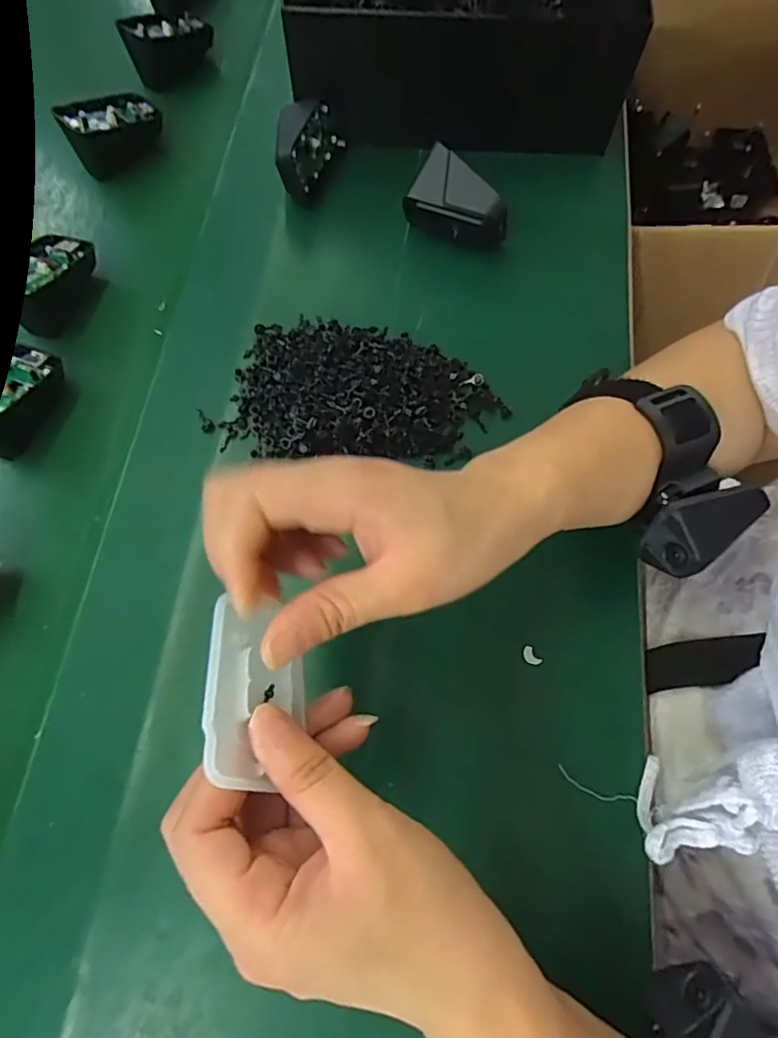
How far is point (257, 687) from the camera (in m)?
0.202
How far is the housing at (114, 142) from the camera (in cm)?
43.0
